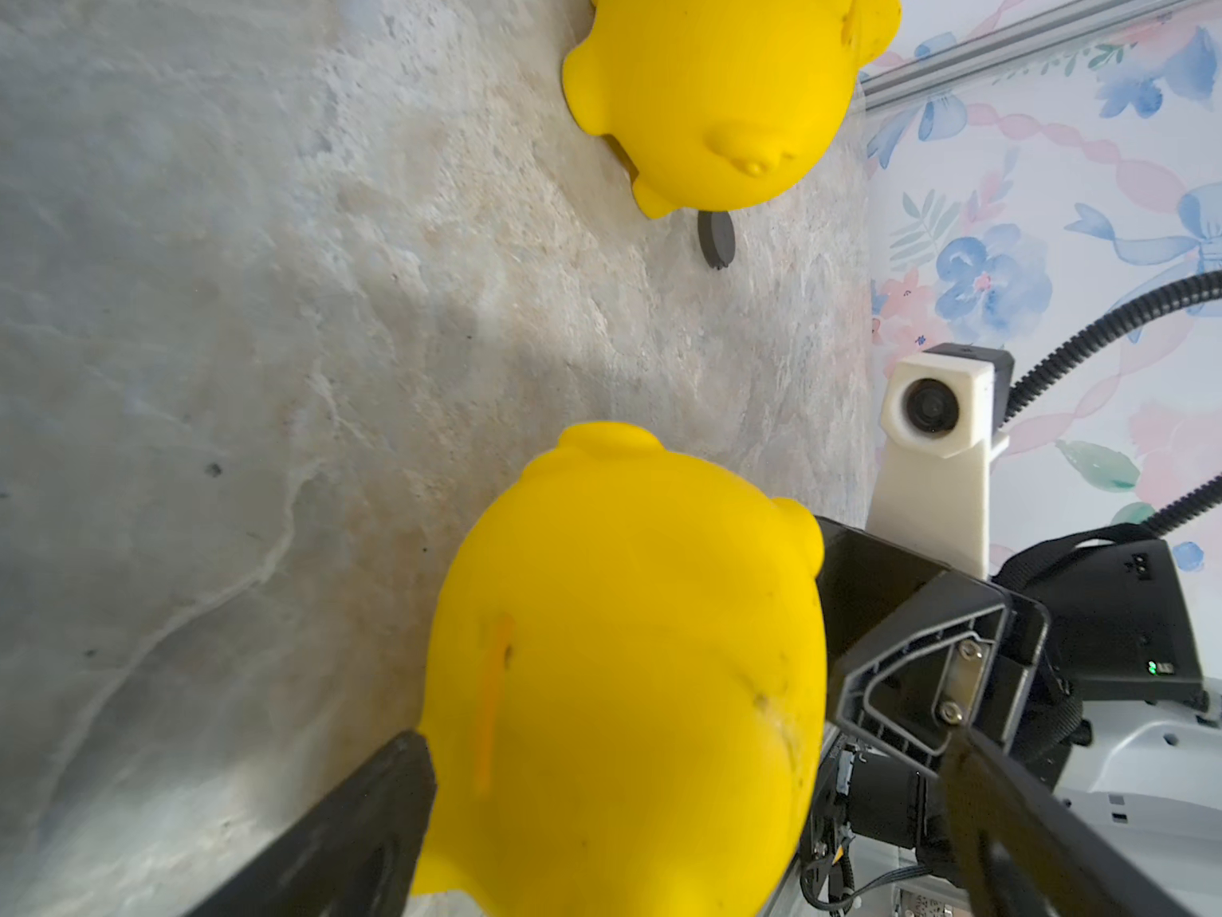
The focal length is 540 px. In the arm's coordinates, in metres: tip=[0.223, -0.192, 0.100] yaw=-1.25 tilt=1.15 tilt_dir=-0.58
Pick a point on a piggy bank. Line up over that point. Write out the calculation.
Piggy bank: pixel (710, 71)
Spot straight below the gripper: (396, 681)
Gap right in the picture ≈ 0.053 m
Gap up in the picture ≈ 0.175 m
Picture right, in the arm's axes = (cos(yaw), sin(yaw)) = (cos(-1.25), sin(-1.25)) = (0.315, -0.949)
Picture up, in the arm's axes = (-sin(yaw), cos(yaw)) = (0.949, 0.315)
Move = gap right * picture right + gap up * picture up = 0.053 * (0.315, -0.949) + 0.175 * (0.949, 0.315) = (0.183, 0.005) m
New position = tip + move = (0.223, -0.192) + (0.183, 0.005) = (0.406, -0.187) m
Length of the move = sqrt(0.183^2 + 0.005^2) = 0.183 m
Lined up before moving (within 0.02 m)? 0.183 >= 0.02, so no
